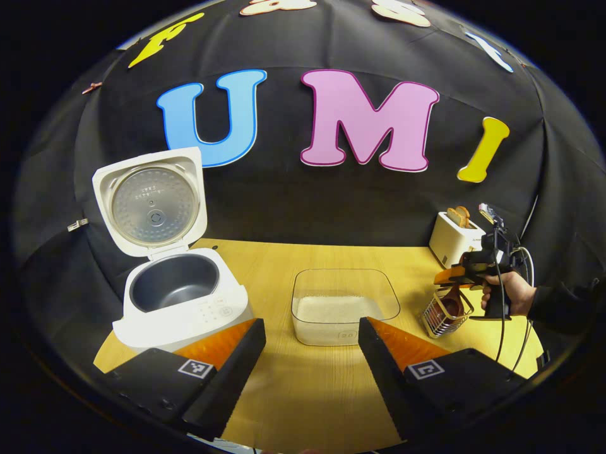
the surface at column 161, row 318 camera distance	7.4 in.
the surface at column 300, row 243 depth estimate	28.5 in.
depth of the surface at column 276, row 234	27.5 in.
depth at the surface at column 233, row 124	17.2 in.
the surface at column 360, row 102 to the surface at column 300, row 243 dist	21.6 in.
point-to-point distance the surface at column 184, row 241–the surface at column 233, row 124	13.9 in.
